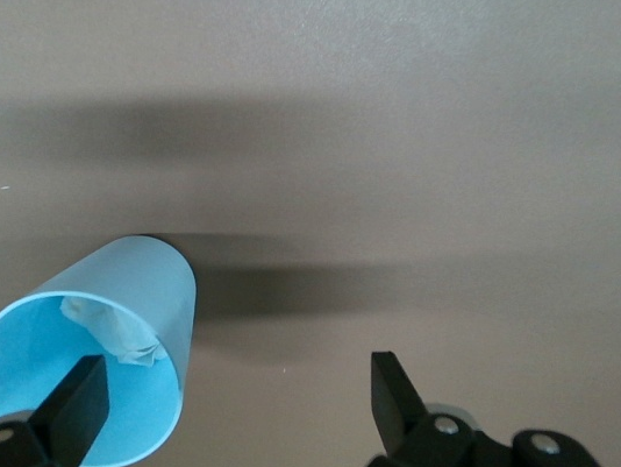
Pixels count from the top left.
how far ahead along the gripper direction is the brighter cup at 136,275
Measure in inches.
about 1.0 in
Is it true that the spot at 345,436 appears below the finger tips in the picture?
yes
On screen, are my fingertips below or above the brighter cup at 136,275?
below
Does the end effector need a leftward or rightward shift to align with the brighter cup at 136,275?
left
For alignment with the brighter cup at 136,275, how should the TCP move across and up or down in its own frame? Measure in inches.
left 1.8 in, then up 0.9 in
